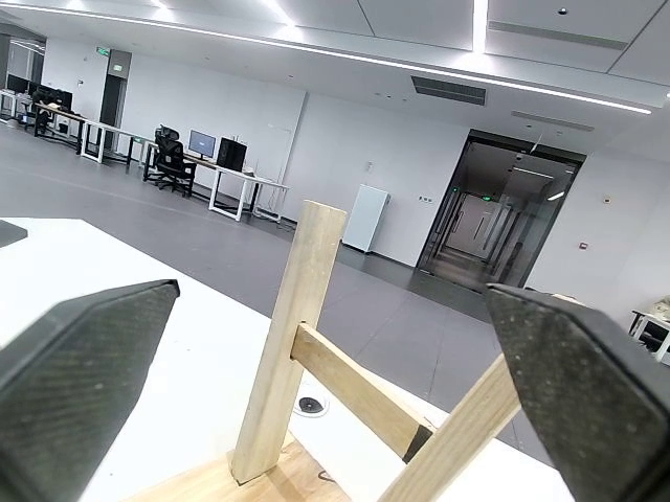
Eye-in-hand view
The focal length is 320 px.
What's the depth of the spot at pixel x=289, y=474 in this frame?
~9.9 in
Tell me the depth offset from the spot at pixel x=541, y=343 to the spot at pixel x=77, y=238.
~21.6 in
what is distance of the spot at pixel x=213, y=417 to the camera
~12.2 in
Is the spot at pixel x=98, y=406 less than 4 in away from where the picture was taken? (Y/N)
Y
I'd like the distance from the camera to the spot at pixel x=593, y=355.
~2.2 in
